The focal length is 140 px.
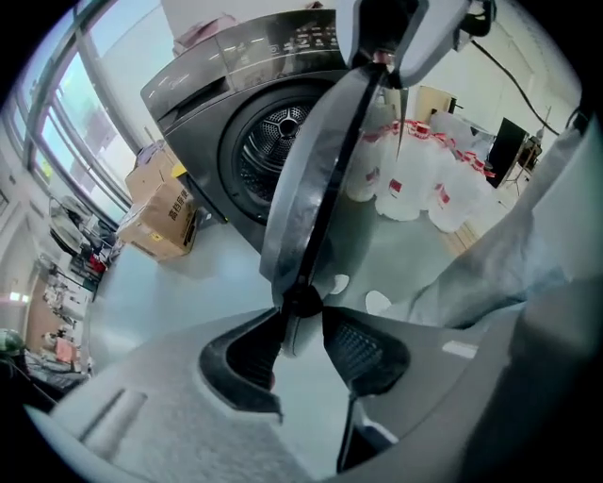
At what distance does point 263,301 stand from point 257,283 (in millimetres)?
108

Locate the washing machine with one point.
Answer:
(203, 103)

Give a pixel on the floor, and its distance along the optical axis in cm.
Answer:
(189, 292), 77.5 cm

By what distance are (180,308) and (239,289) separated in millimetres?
489

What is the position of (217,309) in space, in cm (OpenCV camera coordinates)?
(-47.8, 39.7, 68.9)

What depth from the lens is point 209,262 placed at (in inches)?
34.73

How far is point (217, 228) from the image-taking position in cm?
105.7

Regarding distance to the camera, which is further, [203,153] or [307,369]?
[307,369]

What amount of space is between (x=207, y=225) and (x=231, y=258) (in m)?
0.487

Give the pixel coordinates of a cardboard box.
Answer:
(161, 222)

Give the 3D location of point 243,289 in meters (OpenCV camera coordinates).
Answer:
(-0.325, 0.276, 0.740)

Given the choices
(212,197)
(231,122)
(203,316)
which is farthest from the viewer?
(203,316)

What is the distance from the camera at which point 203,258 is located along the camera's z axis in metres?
0.913

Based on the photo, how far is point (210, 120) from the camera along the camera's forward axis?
0.714 ft

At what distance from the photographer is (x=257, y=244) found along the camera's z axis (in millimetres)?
615

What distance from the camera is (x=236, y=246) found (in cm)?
91.8

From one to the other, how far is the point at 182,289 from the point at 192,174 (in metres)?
0.896

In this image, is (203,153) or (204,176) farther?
(204,176)

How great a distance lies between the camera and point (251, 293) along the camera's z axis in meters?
0.718

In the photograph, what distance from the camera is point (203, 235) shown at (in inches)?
41.23

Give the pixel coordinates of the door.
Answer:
(321, 160)
